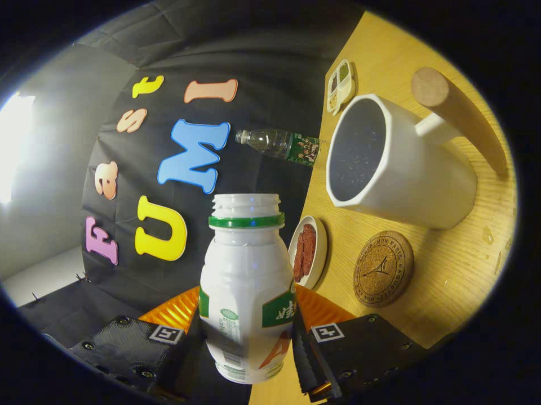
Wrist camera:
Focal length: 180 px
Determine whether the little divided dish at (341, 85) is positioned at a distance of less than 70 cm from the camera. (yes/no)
yes
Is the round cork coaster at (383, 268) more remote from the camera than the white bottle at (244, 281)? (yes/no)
yes
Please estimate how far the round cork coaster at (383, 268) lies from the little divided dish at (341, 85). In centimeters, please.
Somewhere around 43.7 cm.
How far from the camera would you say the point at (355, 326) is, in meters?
I'd say 0.061 m.
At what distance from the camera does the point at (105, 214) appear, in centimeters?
Roughly 71.9 cm from the viewpoint.
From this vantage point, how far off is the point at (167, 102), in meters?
The camera is 0.711 m from the point at (167, 102).
